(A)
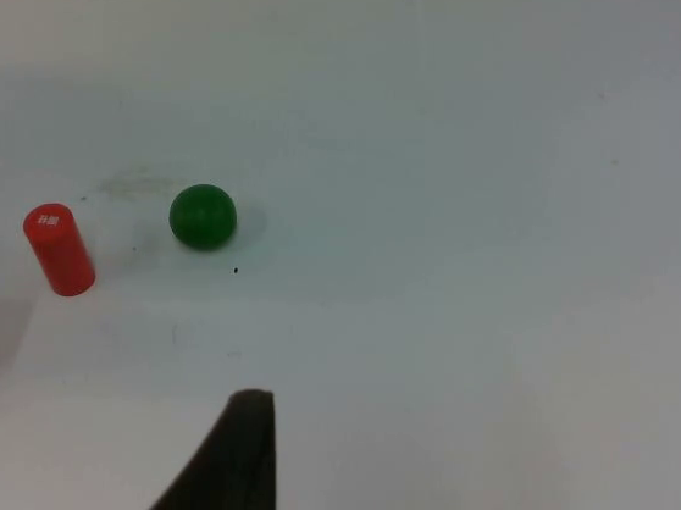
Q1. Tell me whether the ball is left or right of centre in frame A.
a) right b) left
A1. b)

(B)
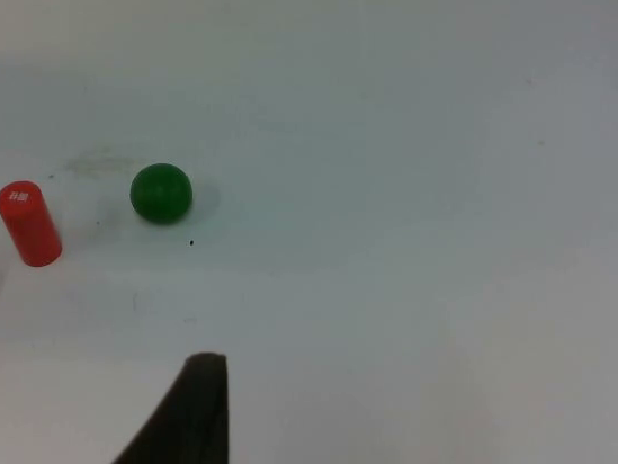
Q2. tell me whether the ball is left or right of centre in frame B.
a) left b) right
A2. a)

